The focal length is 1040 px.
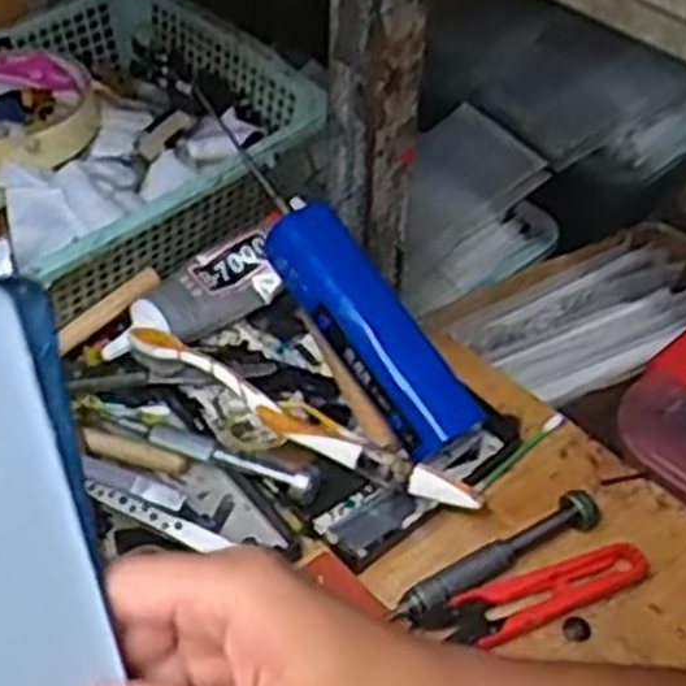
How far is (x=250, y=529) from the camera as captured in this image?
0.46m

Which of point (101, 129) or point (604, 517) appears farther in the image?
point (101, 129)

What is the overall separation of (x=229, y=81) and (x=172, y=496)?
261 millimetres

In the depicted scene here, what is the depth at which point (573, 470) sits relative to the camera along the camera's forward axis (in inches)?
19.15

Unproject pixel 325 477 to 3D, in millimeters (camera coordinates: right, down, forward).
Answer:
(-8, 61, 469)

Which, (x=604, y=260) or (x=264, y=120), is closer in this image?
(x=264, y=120)

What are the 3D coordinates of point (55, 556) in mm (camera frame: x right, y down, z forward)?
(-83, 62, 291)

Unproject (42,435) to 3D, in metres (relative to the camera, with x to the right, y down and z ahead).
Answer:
(-0.084, 0.026, 0.284)

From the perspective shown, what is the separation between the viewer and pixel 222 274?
529 mm

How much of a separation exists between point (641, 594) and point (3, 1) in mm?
456

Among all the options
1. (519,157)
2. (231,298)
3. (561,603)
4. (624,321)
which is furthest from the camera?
(519,157)

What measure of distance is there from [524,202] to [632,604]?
1.208ft

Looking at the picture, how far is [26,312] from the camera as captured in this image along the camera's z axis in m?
0.28

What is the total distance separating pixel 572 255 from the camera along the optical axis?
0.70 metres

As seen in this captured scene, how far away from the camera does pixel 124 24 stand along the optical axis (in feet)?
2.06

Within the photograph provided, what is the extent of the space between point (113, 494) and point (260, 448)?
0.07 m

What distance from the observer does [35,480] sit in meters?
0.28

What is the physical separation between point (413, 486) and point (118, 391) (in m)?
0.15

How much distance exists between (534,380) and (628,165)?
21.6cm

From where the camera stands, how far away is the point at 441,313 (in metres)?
0.68

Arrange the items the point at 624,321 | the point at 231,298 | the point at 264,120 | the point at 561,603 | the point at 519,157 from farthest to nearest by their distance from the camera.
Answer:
1. the point at 519,157
2. the point at 624,321
3. the point at 264,120
4. the point at 231,298
5. the point at 561,603

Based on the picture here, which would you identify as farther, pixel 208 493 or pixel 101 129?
pixel 101 129

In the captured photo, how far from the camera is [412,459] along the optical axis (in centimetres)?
46.8
